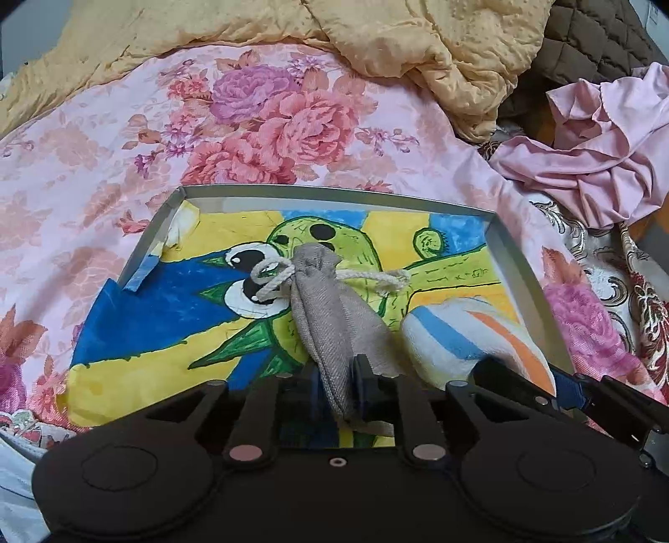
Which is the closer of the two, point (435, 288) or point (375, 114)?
point (435, 288)

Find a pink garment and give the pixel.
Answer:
(598, 154)

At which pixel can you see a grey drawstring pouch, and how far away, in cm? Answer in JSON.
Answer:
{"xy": [330, 301], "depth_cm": 16.7}

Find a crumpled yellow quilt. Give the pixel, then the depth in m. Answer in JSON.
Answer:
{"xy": [376, 33], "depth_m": 0.350}

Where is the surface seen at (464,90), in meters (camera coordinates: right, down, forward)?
(0.200, -0.316, 0.395)

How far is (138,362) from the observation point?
0.597 ft

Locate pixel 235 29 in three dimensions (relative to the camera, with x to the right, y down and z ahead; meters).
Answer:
(-0.171, -0.428, 0.362)

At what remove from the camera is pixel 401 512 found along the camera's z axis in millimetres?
44

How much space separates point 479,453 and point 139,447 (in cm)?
7.6

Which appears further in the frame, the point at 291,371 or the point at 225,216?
the point at 225,216

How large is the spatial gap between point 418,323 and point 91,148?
0.429 m

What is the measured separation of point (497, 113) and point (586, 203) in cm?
26.9

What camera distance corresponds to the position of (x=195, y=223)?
286mm

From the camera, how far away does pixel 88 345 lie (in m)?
0.156

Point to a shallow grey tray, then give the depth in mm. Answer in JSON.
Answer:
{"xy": [334, 192], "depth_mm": 304}

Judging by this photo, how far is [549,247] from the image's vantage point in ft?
0.932

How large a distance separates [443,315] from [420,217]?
7.39 inches

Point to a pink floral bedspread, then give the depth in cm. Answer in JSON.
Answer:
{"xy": [259, 121], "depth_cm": 37.6}

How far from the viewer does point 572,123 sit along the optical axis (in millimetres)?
355

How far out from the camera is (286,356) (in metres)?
0.212

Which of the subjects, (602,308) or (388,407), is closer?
(388,407)

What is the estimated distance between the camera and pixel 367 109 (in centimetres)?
41.3
